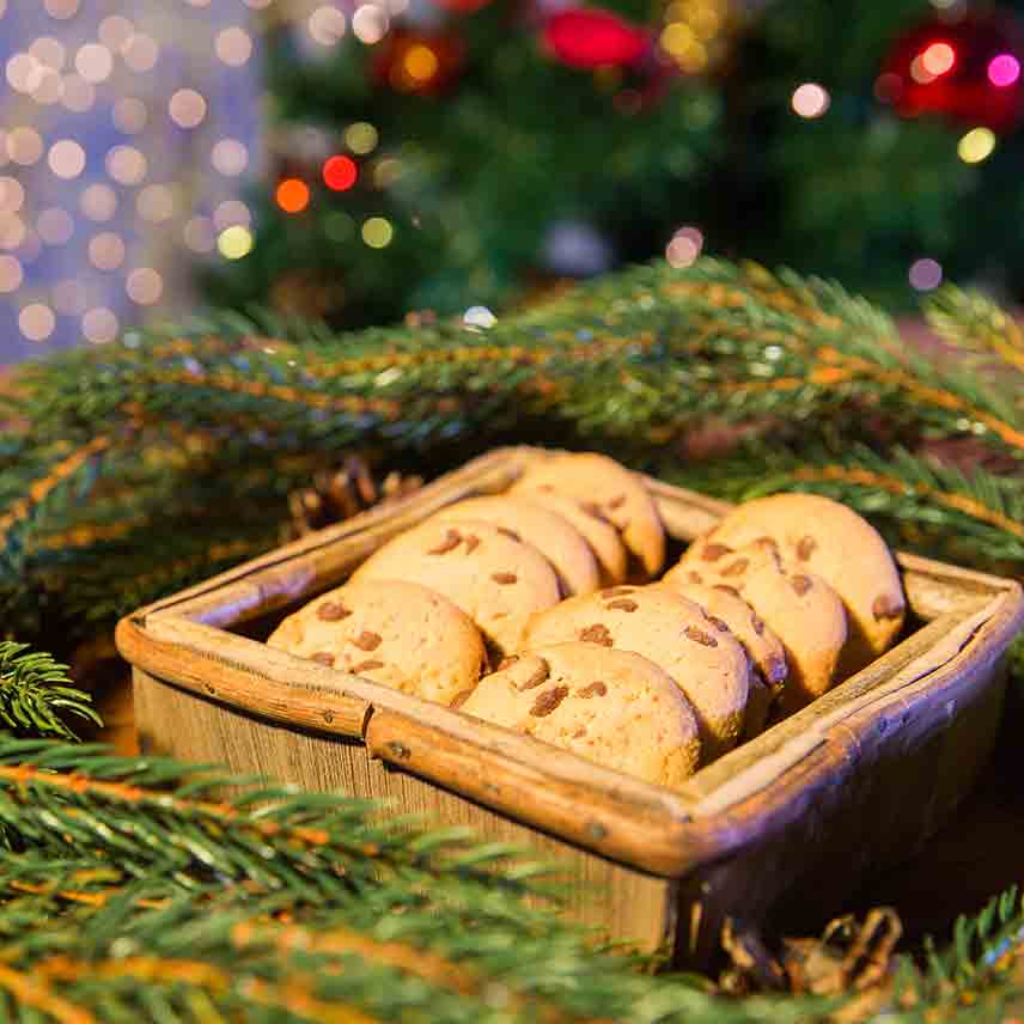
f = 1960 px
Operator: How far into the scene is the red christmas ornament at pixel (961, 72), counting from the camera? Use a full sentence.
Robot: The red christmas ornament at pixel (961, 72) sits 40.2 inches from the camera.
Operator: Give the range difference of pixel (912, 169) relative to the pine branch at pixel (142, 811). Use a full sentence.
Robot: The camera's distance to pixel (912, 169) is greater than its distance to the pine branch at pixel (142, 811) by 23.9 inches.
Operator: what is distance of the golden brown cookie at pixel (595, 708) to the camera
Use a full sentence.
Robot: Seen from the camera, the golden brown cookie at pixel (595, 708) lies at a depth of 19.7 inches.
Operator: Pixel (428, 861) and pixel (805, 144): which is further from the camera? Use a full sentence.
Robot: Seen from the camera, of pixel (428, 861) and pixel (805, 144) the further one is pixel (805, 144).
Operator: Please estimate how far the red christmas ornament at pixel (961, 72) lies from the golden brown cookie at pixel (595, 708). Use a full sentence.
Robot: The 3D distance between the red christmas ornament at pixel (961, 72) and the golden brown cookie at pixel (595, 708) comes to 25.2 inches.
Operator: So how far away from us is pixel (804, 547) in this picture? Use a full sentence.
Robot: The distance between the lens and pixel (804, 547) is 23.4 inches.
